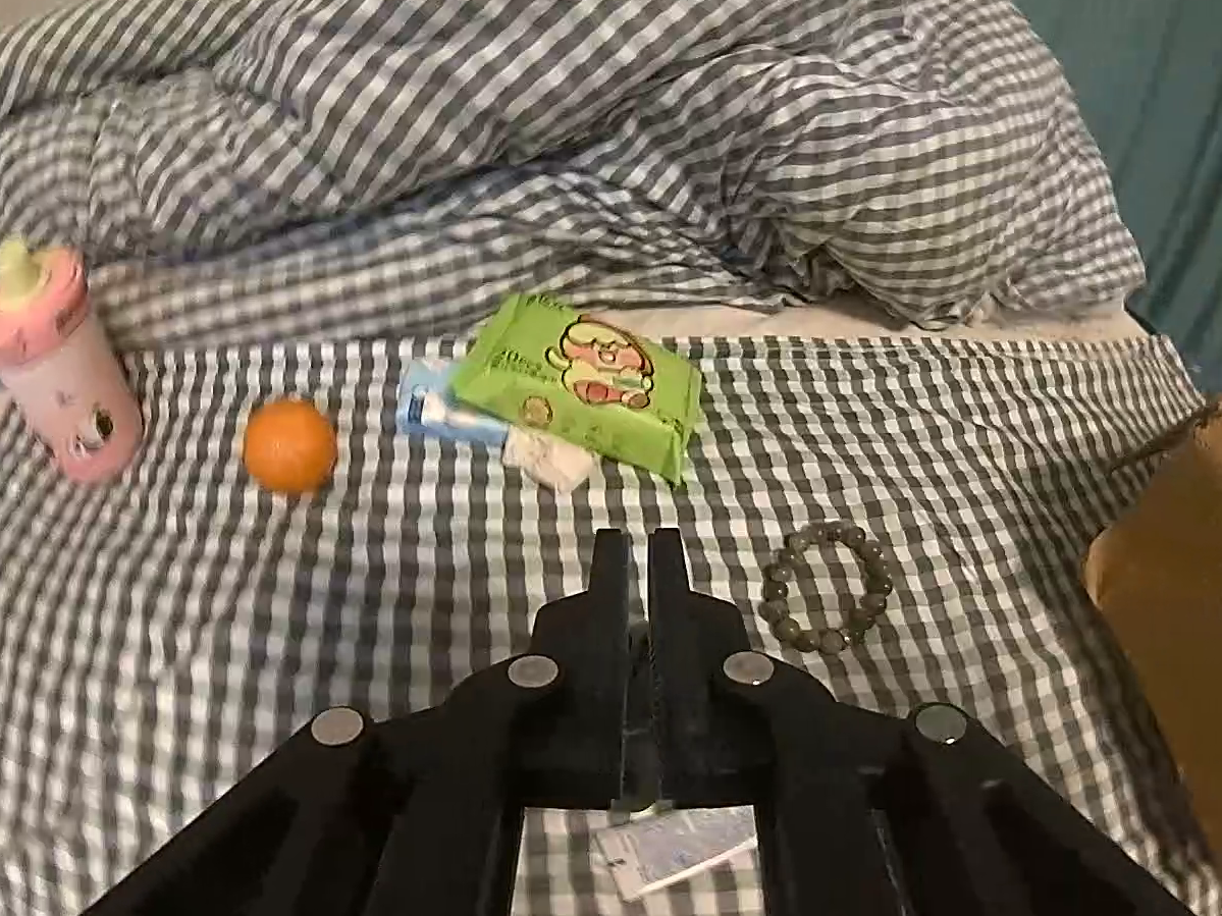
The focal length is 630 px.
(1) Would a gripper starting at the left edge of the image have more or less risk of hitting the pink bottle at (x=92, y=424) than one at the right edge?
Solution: more
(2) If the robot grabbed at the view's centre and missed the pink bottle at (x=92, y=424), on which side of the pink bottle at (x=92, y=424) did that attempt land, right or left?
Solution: right
